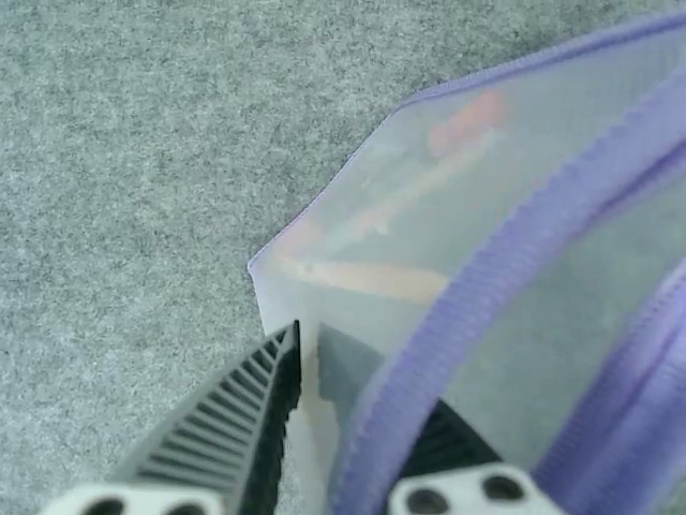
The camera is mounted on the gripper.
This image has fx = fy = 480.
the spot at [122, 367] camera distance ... 27.1 cm
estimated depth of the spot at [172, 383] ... 26.9 cm
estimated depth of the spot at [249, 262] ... 26.9 cm
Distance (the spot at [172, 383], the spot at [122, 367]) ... 2.9 cm
